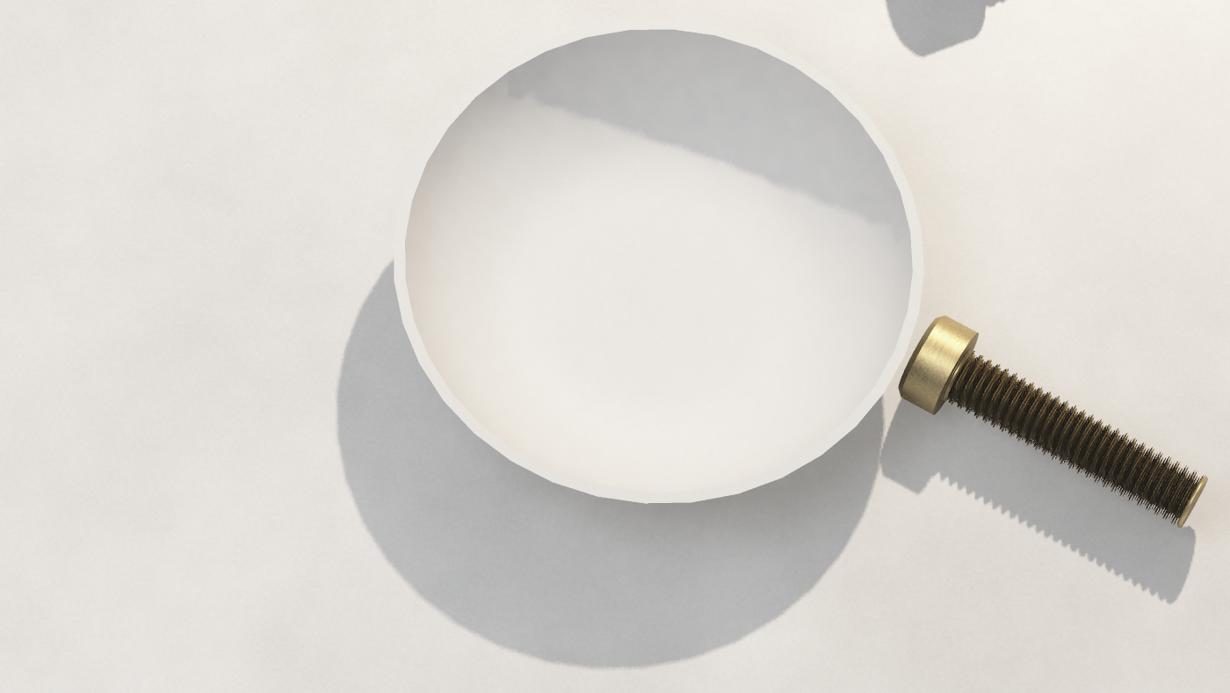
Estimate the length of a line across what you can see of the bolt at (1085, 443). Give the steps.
True size ≈ 8.4 cm
Endpoints: (913, 351), (1196, 502)
Size in the image = sqrt((1196 - 913)^2 + (502 - 351)^2) = 321 px
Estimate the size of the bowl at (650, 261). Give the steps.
True size ≈ 13.9 cm
Endpoints: (394, 261), (922, 261)
Size in the image = 922 - 394 = 528 px
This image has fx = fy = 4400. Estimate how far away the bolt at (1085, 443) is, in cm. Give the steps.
Depth = focal length * true size / size in the image = 4400 * 8.4 / 321 = 115.1 cm
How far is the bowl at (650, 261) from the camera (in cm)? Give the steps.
Depth = focal length * true size / size in the image = 4400 * 13.9 / 528 = 115.8 cm
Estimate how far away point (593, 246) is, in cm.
118.8
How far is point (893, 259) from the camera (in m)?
1.167
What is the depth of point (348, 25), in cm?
121.7
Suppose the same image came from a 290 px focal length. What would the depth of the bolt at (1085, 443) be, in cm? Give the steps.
Depth = focal length * true size / size in the image = 290 * 8.4 / 321 = 7.6 cm
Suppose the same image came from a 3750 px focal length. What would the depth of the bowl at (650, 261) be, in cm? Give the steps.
Depth = focal length * true size / size in the image = 3750 * 13.9 / 528 = 98.7 cm
